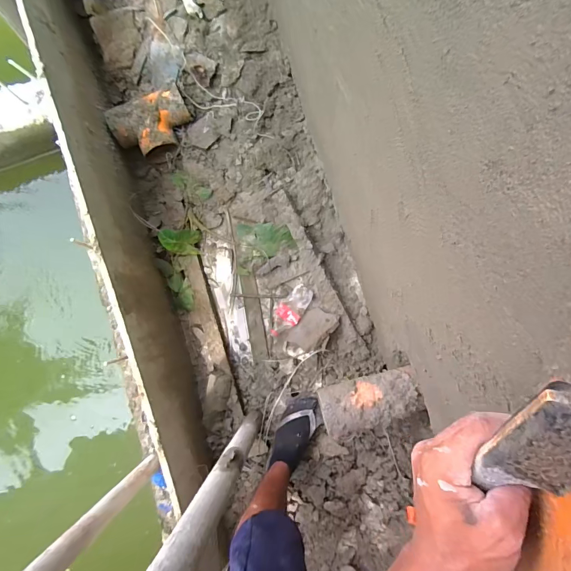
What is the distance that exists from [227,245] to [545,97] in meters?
0.986

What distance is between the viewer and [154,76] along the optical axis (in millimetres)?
1136

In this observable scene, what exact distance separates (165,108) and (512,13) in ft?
3.439

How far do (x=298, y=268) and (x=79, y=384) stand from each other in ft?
2.992

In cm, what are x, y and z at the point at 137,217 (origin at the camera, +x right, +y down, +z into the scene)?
(-44.1, -20.2, 102.8)

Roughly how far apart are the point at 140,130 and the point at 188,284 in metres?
0.494

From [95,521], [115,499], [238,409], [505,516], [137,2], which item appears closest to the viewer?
[505,516]

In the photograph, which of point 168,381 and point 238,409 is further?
point 238,409

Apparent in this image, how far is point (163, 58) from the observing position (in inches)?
43.91

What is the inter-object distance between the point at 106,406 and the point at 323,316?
884 millimetres

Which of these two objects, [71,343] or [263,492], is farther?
[71,343]

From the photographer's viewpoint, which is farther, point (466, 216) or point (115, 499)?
point (115, 499)

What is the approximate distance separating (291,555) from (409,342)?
1.401ft

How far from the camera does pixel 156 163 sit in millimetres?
1161

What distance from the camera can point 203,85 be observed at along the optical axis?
3.612 ft

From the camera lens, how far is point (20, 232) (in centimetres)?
143.5

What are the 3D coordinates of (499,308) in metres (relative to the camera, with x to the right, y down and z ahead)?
(0.199, 0.021, 0.321)

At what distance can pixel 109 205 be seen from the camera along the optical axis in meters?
0.864

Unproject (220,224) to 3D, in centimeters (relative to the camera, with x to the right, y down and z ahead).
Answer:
(-21.7, -20.2, 114.1)

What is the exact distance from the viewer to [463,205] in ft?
1.076

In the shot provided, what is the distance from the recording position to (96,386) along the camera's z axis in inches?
48.72

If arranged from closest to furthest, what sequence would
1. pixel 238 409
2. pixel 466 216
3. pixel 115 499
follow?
pixel 466 216, pixel 115 499, pixel 238 409

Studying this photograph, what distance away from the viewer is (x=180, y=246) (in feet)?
3.573
